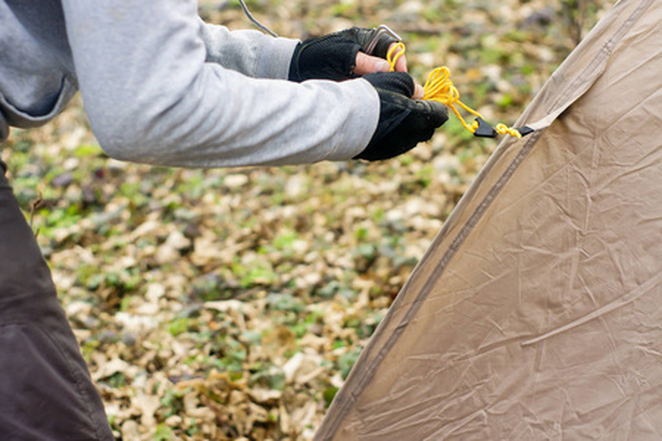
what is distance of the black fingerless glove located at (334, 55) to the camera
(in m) Approximately 1.4 metres.
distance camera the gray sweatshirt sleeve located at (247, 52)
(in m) Approximately 1.4 metres.
